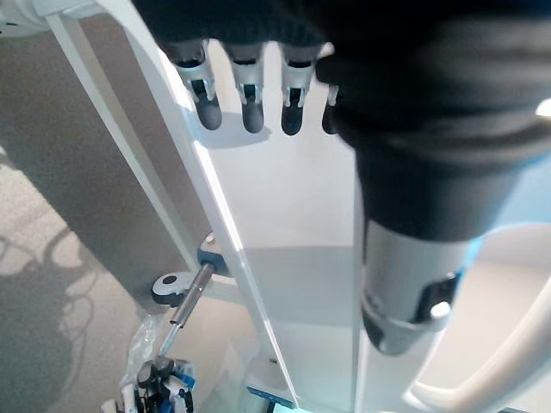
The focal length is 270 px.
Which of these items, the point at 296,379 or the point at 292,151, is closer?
the point at 292,151

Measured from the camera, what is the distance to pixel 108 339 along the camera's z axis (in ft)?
2.285

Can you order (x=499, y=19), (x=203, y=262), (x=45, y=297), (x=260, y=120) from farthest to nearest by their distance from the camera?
(x=45, y=297) → (x=203, y=262) → (x=260, y=120) → (x=499, y=19)

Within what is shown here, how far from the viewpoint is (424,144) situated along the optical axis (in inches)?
2.06

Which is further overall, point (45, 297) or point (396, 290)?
point (45, 297)

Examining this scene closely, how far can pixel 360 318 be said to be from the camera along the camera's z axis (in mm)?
294

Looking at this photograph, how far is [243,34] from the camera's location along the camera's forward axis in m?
0.072

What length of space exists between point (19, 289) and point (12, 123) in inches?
11.99

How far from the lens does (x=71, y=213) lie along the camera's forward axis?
0.573 metres

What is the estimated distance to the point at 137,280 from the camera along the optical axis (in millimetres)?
753

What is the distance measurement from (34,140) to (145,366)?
1.607 feet

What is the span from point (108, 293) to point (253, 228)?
61.1 centimetres

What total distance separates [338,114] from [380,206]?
0.024m

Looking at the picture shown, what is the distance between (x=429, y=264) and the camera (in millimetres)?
69

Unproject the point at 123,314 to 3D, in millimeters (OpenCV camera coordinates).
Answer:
(-428, 255, 728)

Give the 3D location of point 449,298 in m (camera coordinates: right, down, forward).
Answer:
(0.048, 0.022, 0.077)

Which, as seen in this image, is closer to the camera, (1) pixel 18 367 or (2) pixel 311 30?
(2) pixel 311 30

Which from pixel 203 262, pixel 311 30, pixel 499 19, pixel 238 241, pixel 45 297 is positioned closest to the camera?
pixel 499 19

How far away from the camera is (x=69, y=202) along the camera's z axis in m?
0.564

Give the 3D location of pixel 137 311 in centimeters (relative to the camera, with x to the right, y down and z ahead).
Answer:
(-41.3, 26.2, 77.0)

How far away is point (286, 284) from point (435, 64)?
0.277 m

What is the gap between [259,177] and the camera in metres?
0.216

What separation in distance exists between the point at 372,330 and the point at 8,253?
0.655 m
